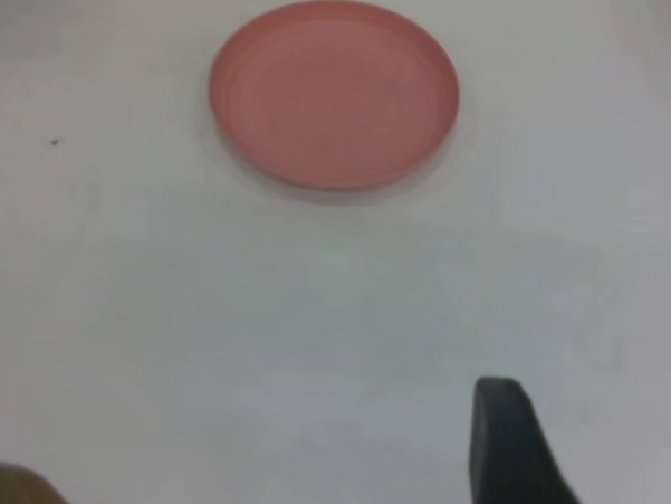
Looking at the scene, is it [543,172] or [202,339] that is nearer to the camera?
[202,339]

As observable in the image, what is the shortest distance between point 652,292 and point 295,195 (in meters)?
0.270

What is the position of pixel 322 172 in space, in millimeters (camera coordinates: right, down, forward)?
(-10, -62, 527)

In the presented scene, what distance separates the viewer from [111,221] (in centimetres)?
50.4

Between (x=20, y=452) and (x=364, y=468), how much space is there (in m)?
0.210

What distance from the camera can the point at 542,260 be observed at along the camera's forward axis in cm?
50.2

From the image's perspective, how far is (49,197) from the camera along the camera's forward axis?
1.684 feet

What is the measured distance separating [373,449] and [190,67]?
35.7 cm

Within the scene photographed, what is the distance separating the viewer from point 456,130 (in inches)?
22.18

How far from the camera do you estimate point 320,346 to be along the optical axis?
459mm

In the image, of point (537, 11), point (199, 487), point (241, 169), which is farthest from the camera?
point (537, 11)

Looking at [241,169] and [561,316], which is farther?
[241,169]

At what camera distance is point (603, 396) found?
450mm

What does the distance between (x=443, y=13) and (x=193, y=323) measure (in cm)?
37.5

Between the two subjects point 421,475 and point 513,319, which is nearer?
point 421,475

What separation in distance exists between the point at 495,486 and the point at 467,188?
0.459 metres

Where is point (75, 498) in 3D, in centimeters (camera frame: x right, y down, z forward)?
(-15.4, 14.6, 40.4)

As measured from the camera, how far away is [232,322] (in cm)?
46.7

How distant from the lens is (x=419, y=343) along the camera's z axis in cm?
46.4

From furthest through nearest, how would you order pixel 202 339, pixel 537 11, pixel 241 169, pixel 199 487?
pixel 537 11 > pixel 241 169 > pixel 202 339 > pixel 199 487

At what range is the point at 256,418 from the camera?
17.03 inches

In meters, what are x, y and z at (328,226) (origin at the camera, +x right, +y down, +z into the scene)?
(-0.005, -0.019, 0.510)

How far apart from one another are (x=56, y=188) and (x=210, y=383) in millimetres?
201
